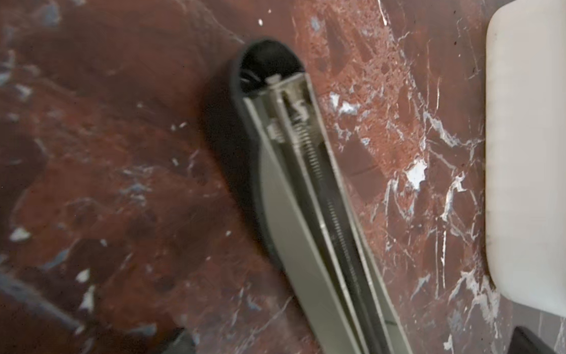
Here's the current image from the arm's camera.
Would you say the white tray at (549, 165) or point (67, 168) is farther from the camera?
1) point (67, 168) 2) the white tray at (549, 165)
2) the white tray at (549, 165)
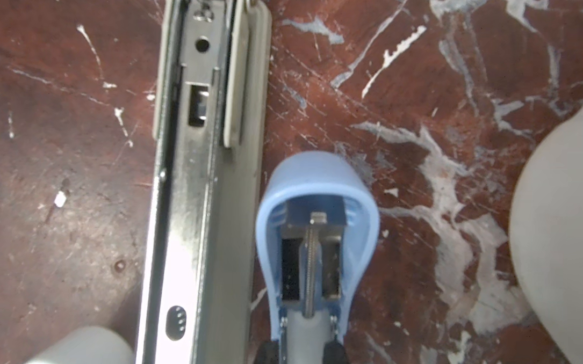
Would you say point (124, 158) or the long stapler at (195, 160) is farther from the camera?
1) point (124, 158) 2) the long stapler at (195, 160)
1) point (124, 158)
